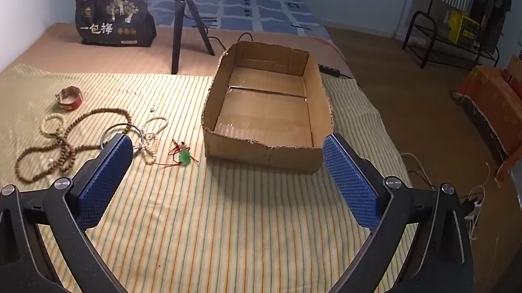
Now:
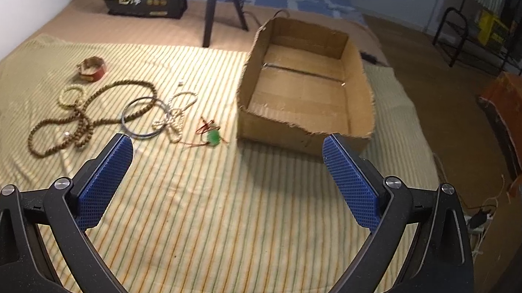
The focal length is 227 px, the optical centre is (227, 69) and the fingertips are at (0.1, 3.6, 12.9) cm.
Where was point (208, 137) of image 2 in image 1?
[180, 157]
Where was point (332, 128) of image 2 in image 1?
[294, 142]
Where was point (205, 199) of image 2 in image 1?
[181, 214]
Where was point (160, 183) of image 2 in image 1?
[139, 201]
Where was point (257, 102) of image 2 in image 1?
[223, 123]
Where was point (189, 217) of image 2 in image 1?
[168, 230]
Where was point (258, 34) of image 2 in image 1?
[221, 59]
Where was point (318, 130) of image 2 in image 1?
[277, 145]
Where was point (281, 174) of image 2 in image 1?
[248, 187]
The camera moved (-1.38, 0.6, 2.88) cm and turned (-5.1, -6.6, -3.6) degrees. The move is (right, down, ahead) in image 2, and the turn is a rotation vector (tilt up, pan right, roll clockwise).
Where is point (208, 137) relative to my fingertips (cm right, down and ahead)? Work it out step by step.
Match in image 1: (180, 157)
Lens distortion: small
Corrected for the turn = (180, 157) rotated by (5.1, 6.6, 3.6) degrees = (203, 131)
Parallax in y = 131 - 137 = -6 px, too small to triangulate
Estimated depth ≈ 28.0 cm
Right of the camera ≈ -2.5 cm
Down from the camera ≈ 8.7 cm
From the fingertips = (right, down, depth) - fingertips = (-2.5, 8.7, 28.0) - (0.1, 3.6, 12.9) = (-2.6, 5.1, 15.1) cm
Would the fingertips close on that exact spot? no
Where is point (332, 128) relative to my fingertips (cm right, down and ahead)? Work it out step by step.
Match in image 1: (294, 142)
Lens distortion: too large to triangulate
Estimated depth ≈ 28.4 cm
Right of the camera ≈ 14.5 cm
Down from the camera ≈ 8.3 cm
From the fingertips = (right, down, depth) - fingertips = (14.5, 8.3, 28.4) - (0.1, 3.6, 12.9) = (14.4, 4.7, 15.5) cm
Would the fingertips close on that exact spot? no
